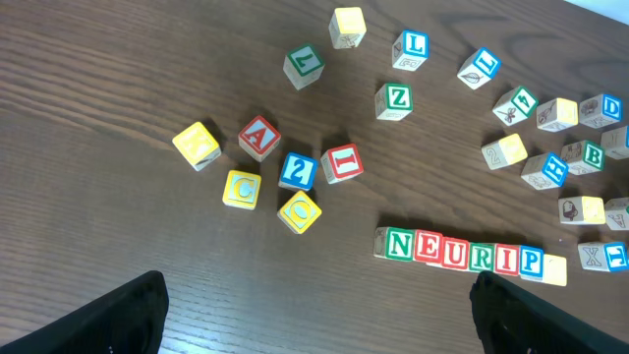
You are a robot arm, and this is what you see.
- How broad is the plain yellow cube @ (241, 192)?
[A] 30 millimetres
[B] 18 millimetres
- A
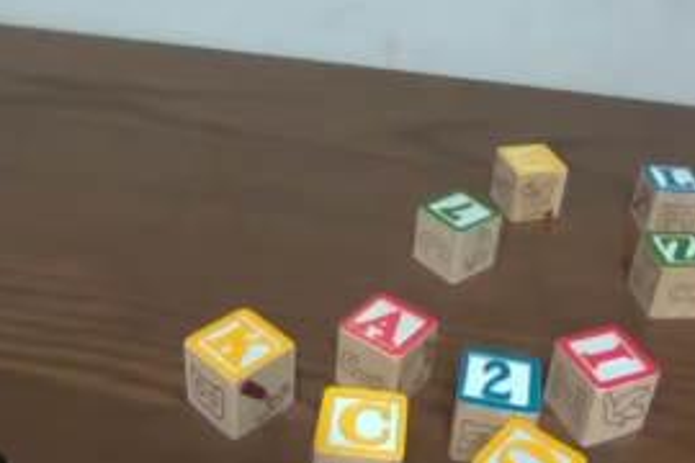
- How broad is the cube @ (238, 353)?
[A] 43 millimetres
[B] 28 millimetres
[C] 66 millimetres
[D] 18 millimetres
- A
